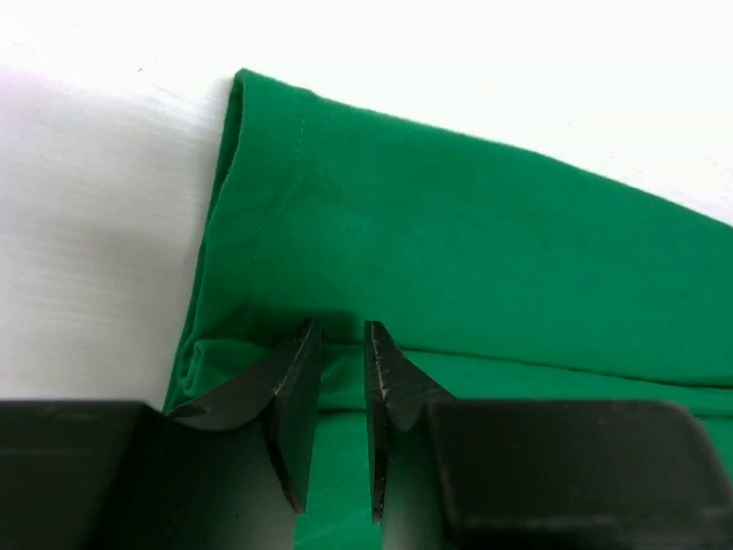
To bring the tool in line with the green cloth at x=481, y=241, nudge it right.
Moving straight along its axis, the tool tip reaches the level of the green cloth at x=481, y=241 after 3.4 cm.
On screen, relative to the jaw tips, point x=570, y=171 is higher.
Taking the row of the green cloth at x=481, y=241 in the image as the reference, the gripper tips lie below it.
